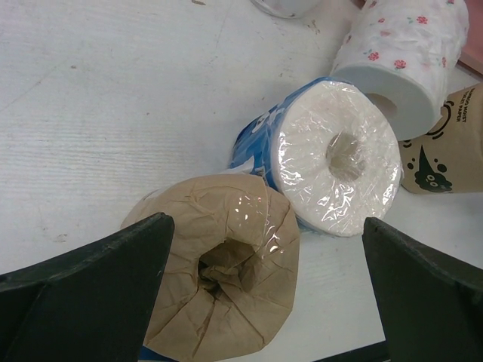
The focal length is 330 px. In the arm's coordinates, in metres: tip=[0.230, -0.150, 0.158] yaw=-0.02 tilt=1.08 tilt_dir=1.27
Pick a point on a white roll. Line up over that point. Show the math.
White roll: pixel (404, 41)
Where the gripper would land: (239, 222)
Gap right in the image ≈ 0.145 m
Gap up in the image ≈ 0.150 m
Image right, in the arm's axes = (cos(yaw), sin(yaw)) = (cos(-0.02), sin(-0.02)) = (1.000, -0.020)
Image up, in the arm's axes = (-sin(yaw), cos(yaw)) = (0.020, 1.000)
Move = gap right × image right + gap up × image up = 0.145 × (1.000, -0.020) + 0.150 × (0.020, 1.000) = (0.148, 0.147) m
Goal = tip + move = (0.230, -0.150) + (0.148, 0.147) = (0.378, -0.003) m
Length of the move = √(0.148² + 0.147²) = 0.209 m
Lined up before moving (within 0.02 m)? 0.209 ≥ 0.02, so no
